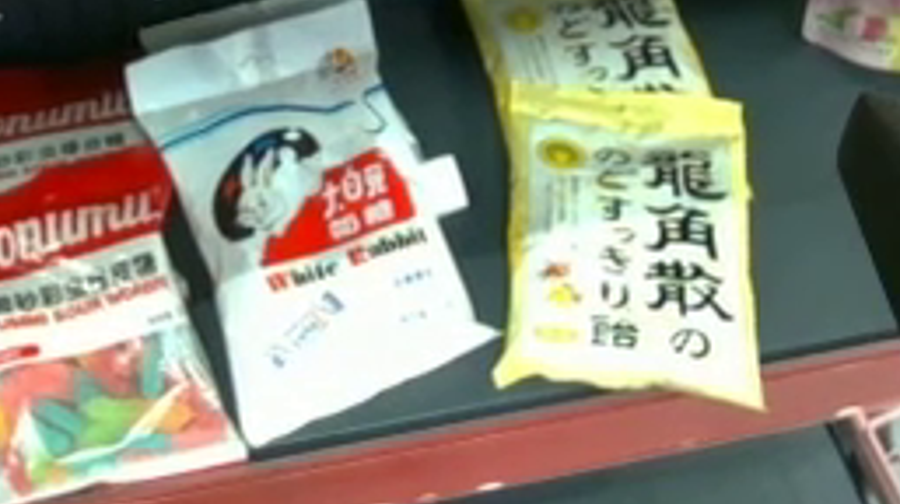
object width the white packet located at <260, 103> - 4.7 in.
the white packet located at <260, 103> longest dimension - 8.1 in.
